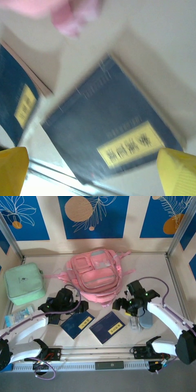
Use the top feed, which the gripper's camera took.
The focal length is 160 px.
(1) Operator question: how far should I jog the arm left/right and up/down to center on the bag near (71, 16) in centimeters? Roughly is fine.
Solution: left by 2 cm and up by 7 cm
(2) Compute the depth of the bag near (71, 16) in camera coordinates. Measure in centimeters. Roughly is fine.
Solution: about 17 cm
